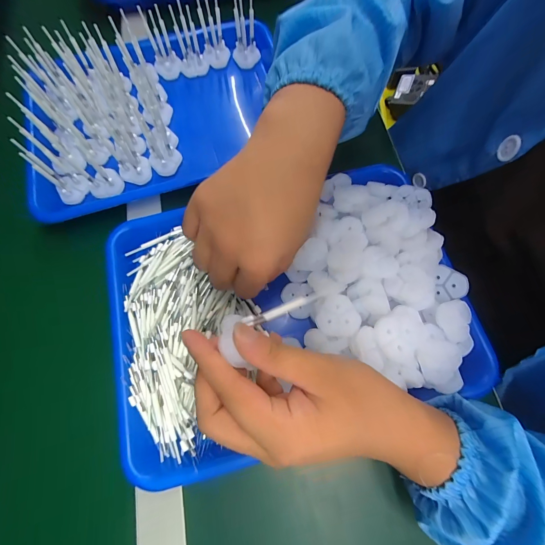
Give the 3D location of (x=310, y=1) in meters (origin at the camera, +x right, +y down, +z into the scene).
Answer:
(0.030, -0.216, 0.230)

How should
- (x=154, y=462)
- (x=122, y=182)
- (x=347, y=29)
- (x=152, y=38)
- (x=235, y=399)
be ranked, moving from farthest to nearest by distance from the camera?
1. (x=152, y=38)
2. (x=122, y=182)
3. (x=154, y=462)
4. (x=347, y=29)
5. (x=235, y=399)

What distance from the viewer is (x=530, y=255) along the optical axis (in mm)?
268

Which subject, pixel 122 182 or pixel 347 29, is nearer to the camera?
pixel 347 29

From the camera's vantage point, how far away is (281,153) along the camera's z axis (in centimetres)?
20.4

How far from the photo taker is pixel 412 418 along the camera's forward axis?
189 millimetres

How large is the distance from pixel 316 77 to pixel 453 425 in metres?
0.27

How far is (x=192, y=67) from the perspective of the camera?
403 mm

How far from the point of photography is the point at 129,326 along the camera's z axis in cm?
27.1

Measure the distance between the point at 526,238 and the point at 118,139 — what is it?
1.469 ft

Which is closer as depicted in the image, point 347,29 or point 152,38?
point 347,29

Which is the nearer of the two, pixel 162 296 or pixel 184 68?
pixel 162 296

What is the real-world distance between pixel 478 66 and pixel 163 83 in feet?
1.21

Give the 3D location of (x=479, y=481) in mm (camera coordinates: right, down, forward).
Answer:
(124, 126, 174)

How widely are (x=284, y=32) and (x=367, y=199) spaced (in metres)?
0.16

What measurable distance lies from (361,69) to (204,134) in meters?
0.23

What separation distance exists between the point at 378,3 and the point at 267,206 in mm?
191

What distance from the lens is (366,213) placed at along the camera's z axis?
0.967 ft

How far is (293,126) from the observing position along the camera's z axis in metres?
0.20

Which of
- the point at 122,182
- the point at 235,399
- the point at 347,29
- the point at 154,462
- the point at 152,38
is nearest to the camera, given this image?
the point at 235,399

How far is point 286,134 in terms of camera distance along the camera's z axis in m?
0.20

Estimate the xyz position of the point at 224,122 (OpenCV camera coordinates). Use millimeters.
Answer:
(-66, -203, 393)

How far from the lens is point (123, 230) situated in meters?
0.30
